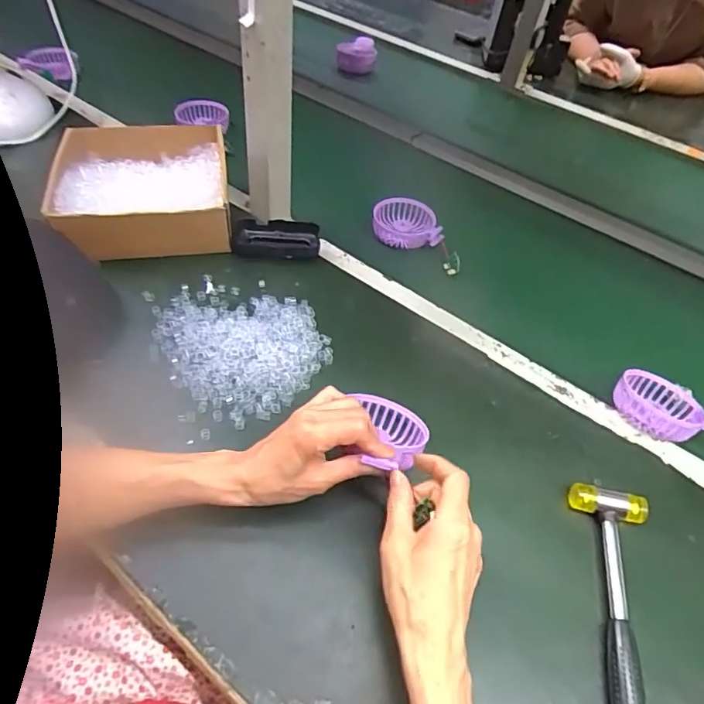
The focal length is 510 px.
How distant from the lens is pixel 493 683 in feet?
1.266

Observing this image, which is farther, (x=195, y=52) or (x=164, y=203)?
(x=195, y=52)

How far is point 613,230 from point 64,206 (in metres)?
0.758

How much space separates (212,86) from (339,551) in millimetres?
1090

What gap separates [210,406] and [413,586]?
0.267m

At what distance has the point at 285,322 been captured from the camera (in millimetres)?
566

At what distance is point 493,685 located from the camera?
15.15 inches

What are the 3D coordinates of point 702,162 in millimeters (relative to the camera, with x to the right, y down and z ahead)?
(678, -366, 985)

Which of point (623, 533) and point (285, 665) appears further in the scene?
point (623, 533)

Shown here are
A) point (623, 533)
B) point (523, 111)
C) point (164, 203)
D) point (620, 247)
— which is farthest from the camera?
point (523, 111)

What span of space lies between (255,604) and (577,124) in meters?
1.091

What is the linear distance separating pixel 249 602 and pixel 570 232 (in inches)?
27.13

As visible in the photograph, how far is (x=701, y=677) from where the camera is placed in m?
0.389

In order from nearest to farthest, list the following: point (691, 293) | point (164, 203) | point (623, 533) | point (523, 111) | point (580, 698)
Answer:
point (580, 698) → point (623, 533) → point (164, 203) → point (691, 293) → point (523, 111)

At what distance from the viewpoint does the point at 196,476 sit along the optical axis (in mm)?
404

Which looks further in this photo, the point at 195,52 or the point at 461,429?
the point at 195,52

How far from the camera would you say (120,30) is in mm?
1233

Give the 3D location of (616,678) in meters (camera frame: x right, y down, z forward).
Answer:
(0.196, 0.242, 0.377)

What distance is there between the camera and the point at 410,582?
0.340m

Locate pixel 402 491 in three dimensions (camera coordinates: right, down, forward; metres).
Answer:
(0.038, 0.106, 0.386)

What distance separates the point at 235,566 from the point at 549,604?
260mm

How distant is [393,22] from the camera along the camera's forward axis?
1373 mm

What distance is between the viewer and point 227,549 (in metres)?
0.423
